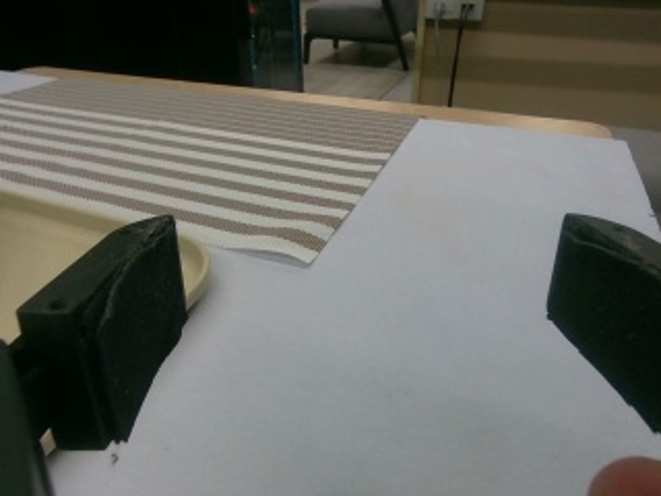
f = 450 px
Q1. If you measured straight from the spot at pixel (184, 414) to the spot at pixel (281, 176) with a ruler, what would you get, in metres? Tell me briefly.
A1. About 0.193 metres apart.

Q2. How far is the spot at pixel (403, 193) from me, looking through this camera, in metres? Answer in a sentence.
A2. The camera is 0.298 metres from the spot at pixel (403, 193).

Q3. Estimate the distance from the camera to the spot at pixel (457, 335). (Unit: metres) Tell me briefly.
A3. 0.194 metres, roughly.

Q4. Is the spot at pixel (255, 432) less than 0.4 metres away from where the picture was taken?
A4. yes

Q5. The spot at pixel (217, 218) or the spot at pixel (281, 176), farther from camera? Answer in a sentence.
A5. The spot at pixel (281, 176) sits farther back.

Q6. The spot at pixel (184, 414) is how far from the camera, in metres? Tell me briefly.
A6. 0.166 metres.

